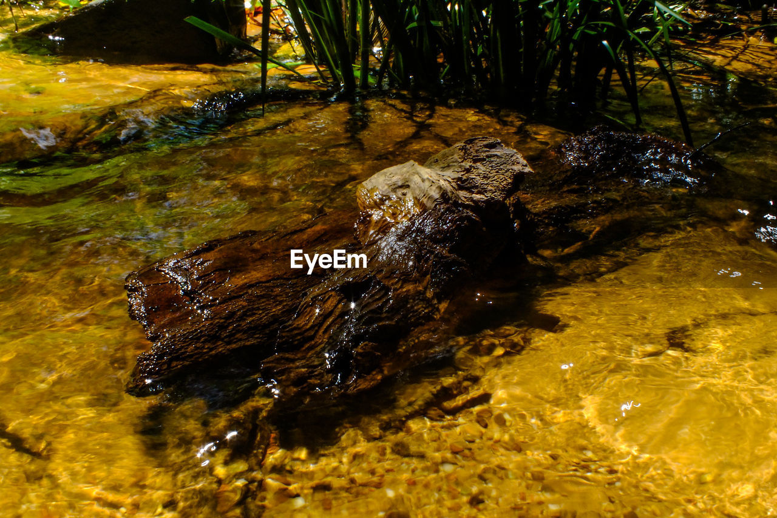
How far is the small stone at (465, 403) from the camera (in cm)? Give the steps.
Opposite edges: (441, 410), (490, 393)
Physical span ≈ 6.2 cm
Apparent span = √((490 − 441)² + (410 − 393)²) = 52 px
Focal length ≈ 730 px
Distance = focal length × physical span / apparent span = 730 × 6.2 / 52 = 87.0 cm
